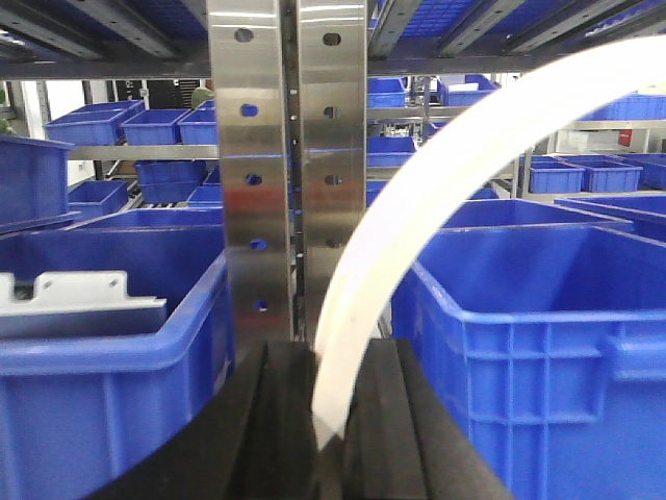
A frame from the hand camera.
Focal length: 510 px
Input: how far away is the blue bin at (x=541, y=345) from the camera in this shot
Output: 33 cm
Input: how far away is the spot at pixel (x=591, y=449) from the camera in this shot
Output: 36 cm
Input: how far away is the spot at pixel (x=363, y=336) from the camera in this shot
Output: 10 cm
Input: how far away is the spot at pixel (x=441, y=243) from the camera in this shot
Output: 75 cm
